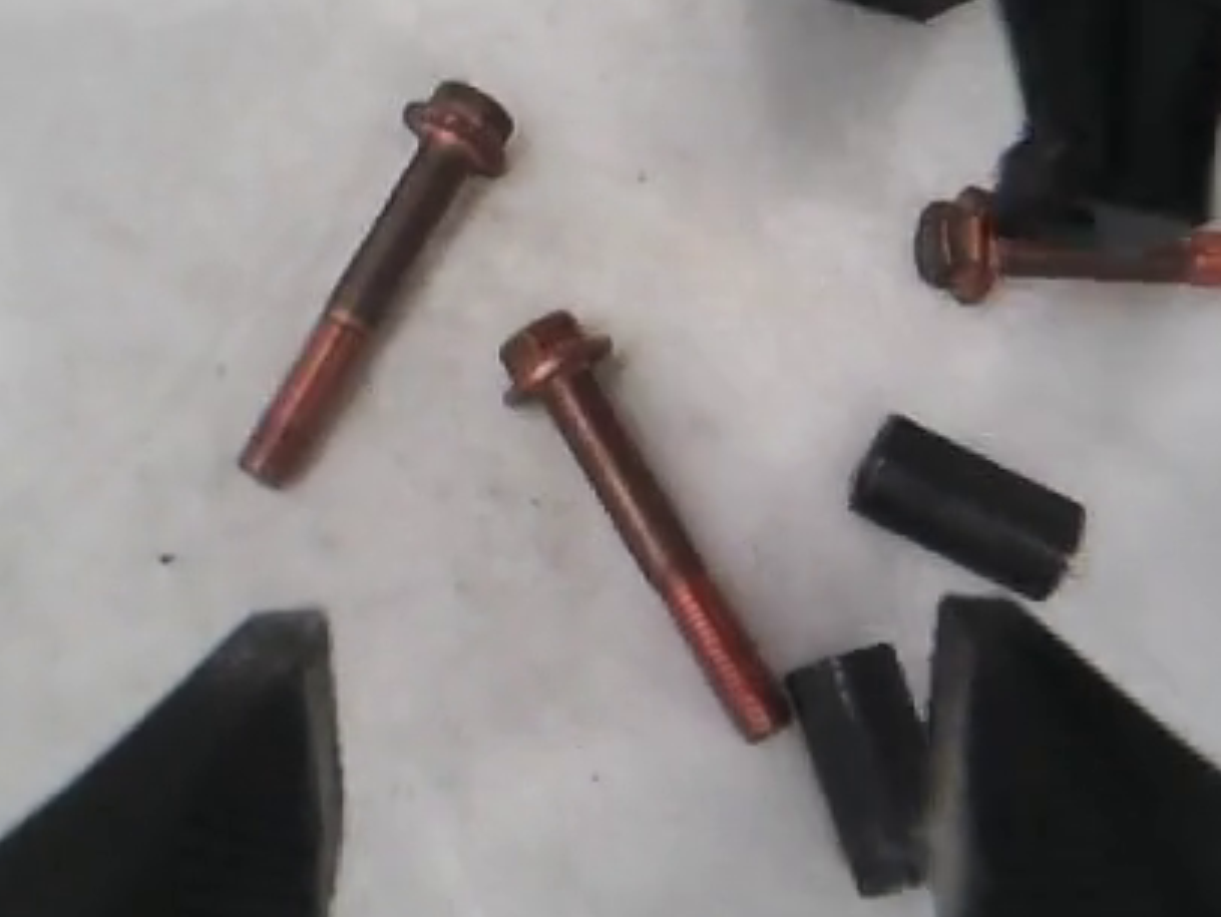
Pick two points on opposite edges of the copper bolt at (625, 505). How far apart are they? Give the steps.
Physical size: about 7.0 cm
Endpoints: (535, 322), (734, 723)
Size in the image = sqrt((734 - 535)^2 + (723 - 322)^2) = 448 px
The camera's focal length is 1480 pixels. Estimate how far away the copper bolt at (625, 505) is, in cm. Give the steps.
Distance from the camera = focal length * physical size / size in the image = 1480 * 7.0 / 448 = 23.1 cm
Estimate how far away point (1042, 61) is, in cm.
19.3
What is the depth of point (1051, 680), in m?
0.099
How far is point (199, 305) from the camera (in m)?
0.252
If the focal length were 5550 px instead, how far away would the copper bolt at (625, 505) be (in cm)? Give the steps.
Distance from the camera = focal length * physical size / size in the image = 5550 * 7.0 / 448 = 86.7 cm
